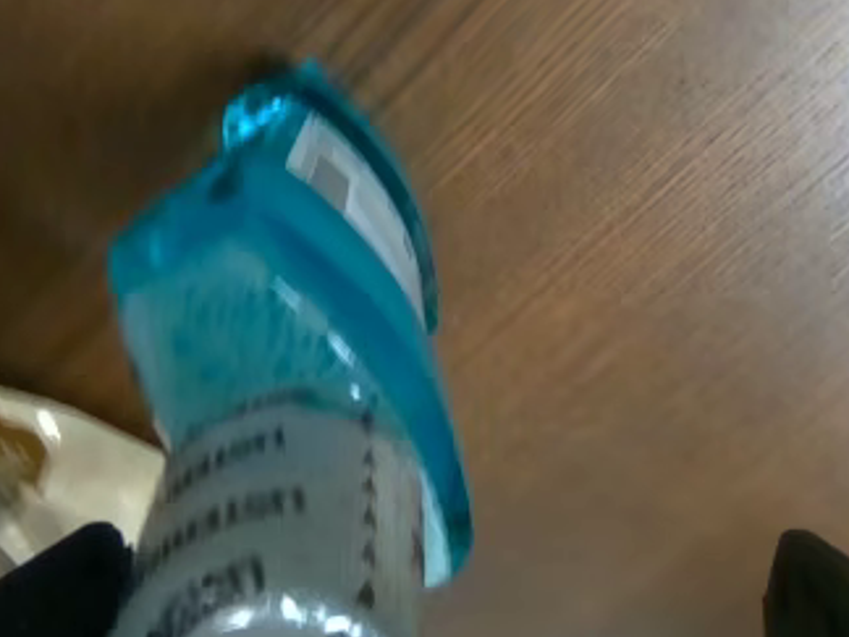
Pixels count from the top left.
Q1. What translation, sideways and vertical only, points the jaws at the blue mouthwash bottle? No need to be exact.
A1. Left: 1 in, then up: 1 in

